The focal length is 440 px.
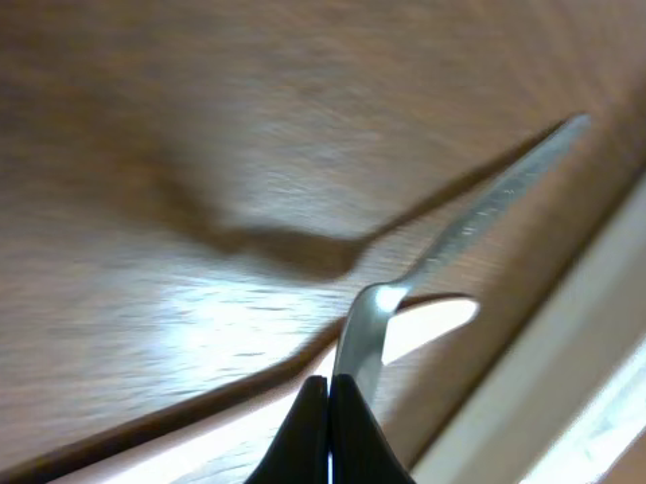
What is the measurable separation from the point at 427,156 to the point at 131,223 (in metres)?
0.07

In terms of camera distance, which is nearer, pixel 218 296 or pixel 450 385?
pixel 218 296

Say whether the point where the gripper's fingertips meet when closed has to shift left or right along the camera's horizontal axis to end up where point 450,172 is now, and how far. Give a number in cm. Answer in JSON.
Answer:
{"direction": "right", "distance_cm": 3.4}

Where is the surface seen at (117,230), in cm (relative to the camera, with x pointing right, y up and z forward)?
(-3.6, 0.2, 7.8)

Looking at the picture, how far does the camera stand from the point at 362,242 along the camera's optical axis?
0.12 metres

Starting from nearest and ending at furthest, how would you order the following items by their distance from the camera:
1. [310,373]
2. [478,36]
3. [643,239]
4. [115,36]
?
[115,36] < [478,36] < [310,373] < [643,239]

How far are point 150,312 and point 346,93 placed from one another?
6.1cm

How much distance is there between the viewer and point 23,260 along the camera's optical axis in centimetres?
7.3

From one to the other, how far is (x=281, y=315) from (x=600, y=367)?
0.481ft

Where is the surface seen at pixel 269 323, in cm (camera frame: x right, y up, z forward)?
(-1.4, -2.1, 11.4)

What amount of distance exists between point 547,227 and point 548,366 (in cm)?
7.2

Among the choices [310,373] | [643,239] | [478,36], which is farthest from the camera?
[643,239]

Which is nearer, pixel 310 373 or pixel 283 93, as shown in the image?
pixel 283 93

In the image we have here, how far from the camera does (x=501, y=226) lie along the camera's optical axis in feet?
0.50

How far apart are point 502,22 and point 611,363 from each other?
0.487 feet

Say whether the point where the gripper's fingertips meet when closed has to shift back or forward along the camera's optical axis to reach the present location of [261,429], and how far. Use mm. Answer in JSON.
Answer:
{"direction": "forward", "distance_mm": 39}

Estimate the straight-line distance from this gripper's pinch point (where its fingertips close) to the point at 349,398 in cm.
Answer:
1.7

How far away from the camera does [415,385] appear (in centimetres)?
18.8

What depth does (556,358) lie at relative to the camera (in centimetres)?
20.0

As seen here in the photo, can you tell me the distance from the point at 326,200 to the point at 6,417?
0.258 feet

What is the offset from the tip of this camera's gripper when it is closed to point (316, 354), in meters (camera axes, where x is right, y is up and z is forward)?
(-0.003, 0.000, 0.038)

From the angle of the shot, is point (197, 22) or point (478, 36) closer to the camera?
point (197, 22)

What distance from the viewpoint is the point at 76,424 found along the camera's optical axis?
98mm

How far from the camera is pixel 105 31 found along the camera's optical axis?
62mm

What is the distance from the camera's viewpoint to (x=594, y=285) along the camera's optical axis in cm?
19.9

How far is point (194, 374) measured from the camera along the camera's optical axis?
11.0 cm

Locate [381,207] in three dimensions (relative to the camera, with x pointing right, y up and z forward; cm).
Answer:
(1.5, 0.9, 11.3)
